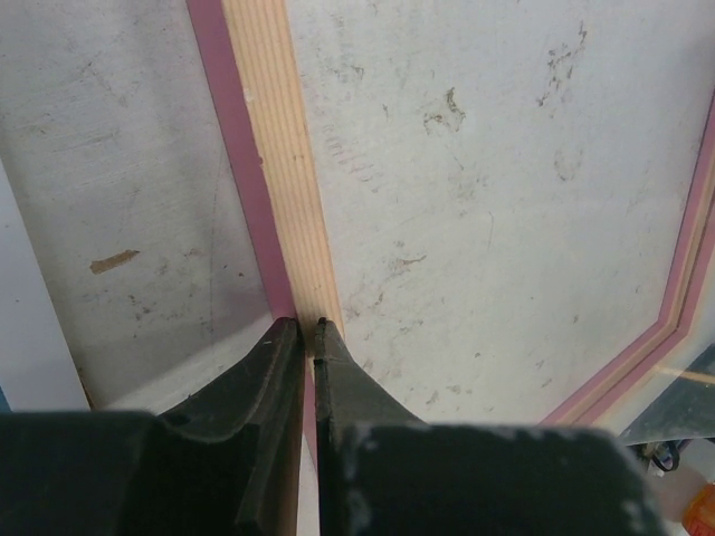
Is distance camera to the point at x=212, y=123 smaller than 0.25 metres? True or false?
true
camera to the point at x=194, y=69 distance pls
Use meters.
0.118 metres
Pick the nearer of the point at x=228, y=120 and the point at x=688, y=118.
the point at x=228, y=120
The point at x=579, y=366 closer than 0.2 metres to the lens? True or false?
false
How far does the point at x=273, y=42 lie from the point of view of this shot in meters?
0.110 metres
Please compute the straight-line distance between the point at x=212, y=123 and the point at x=458, y=363. Use meters.
0.170 metres
